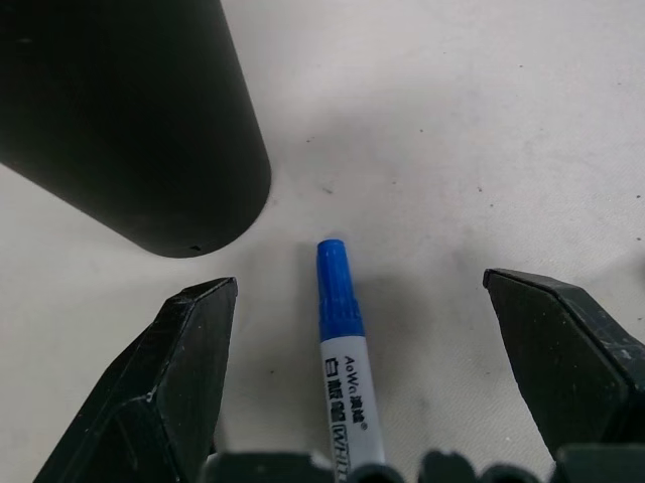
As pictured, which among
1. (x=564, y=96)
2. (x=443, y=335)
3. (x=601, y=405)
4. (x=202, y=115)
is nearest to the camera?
(x=601, y=405)

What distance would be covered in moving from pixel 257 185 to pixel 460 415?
95 mm

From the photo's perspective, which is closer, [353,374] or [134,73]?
[134,73]

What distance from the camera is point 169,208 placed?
11.1cm

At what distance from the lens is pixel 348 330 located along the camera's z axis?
4.48 inches

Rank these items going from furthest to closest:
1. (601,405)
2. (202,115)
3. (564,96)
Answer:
(564,96), (202,115), (601,405)

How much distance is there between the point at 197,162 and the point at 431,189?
8.3cm

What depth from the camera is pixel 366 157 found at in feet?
0.499

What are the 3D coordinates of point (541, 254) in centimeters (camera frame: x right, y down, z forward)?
(7.2, 0.3, 13.0)

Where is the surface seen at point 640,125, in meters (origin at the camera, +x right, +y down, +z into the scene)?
(0.118, -0.044, 0.144)

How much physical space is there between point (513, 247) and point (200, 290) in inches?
3.99

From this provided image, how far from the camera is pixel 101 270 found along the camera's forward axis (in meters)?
0.143

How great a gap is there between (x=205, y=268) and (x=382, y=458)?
84 millimetres

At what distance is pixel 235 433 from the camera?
0.381 feet

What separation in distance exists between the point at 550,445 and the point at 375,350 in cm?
5.6

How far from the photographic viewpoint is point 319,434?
11.6 cm

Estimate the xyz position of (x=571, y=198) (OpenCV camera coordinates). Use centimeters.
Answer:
(8.7, -1.6, 13.6)

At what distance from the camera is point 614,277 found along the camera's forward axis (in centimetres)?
12.4

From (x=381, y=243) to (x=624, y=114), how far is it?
0.106 metres

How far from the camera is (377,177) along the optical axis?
0.148m

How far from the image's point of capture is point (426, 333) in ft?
0.404

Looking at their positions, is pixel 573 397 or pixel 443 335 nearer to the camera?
pixel 573 397
